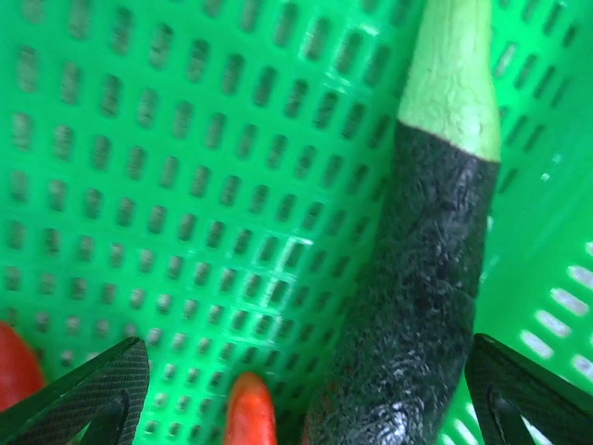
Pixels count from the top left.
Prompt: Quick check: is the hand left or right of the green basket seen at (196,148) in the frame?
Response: right

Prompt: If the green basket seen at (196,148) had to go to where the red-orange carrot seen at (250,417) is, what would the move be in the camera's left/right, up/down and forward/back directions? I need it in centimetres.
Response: 0.9 centimeters to the right, 7.5 centimeters down, 2.4 centimeters forward

